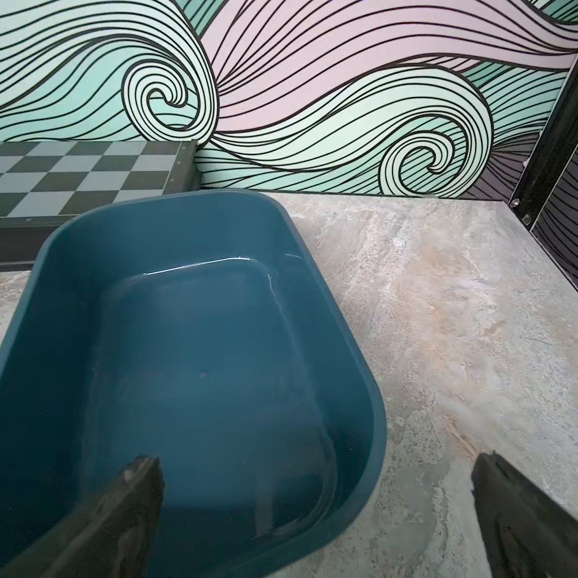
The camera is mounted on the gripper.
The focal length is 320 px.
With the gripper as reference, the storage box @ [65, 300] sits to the left.
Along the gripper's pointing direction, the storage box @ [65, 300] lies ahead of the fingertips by 13 centimetres.
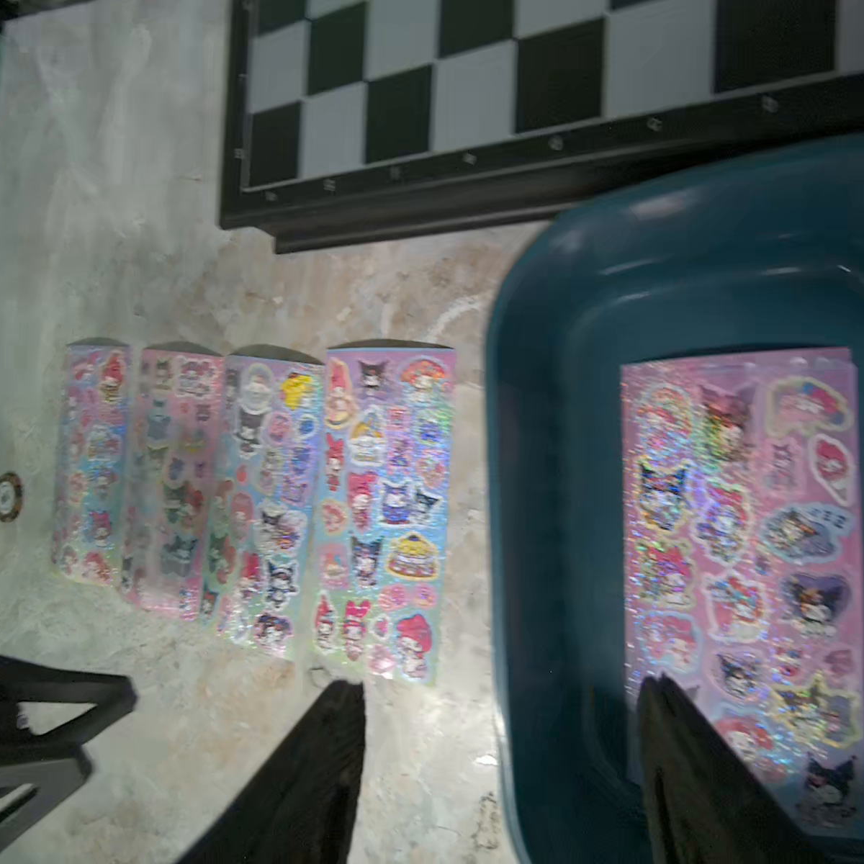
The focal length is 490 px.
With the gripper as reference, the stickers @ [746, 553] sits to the right.
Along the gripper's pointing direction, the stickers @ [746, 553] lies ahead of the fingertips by 10 centimetres.
